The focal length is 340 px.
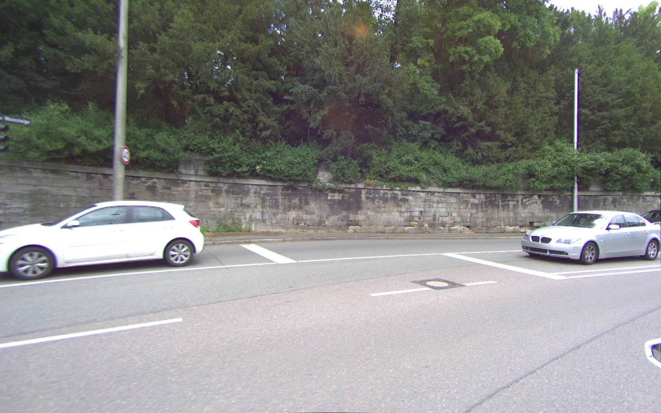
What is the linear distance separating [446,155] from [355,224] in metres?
6.06

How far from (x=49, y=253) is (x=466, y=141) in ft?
62.1

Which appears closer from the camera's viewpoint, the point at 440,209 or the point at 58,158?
the point at 58,158

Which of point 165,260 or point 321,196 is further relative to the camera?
point 321,196

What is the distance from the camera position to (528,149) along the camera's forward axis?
19216mm

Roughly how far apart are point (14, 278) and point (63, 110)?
28.4ft

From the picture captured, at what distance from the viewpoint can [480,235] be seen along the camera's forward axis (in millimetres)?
15842

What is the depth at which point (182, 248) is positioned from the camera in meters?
7.91

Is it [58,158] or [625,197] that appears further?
[625,197]

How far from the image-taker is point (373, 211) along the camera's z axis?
53.0 ft

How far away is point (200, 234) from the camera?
8.11m

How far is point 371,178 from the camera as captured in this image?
52.0ft

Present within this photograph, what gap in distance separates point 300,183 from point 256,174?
197 cm

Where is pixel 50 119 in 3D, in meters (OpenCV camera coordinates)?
(-8.75, -2.68, 10.52)

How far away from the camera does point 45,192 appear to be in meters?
11.0

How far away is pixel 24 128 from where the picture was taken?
33.9 feet

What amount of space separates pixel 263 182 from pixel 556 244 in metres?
11.0

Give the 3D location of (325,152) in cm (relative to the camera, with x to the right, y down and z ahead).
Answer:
(-35, -244, 1526)

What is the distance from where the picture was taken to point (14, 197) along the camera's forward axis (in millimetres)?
10458

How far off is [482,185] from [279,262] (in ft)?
43.0

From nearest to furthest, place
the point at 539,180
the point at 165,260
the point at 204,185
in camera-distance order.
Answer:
the point at 165,260 → the point at 204,185 → the point at 539,180

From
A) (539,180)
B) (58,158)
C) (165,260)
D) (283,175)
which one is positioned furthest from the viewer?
(539,180)

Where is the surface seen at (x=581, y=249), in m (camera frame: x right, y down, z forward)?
(6.92, 1.08, 9.45)
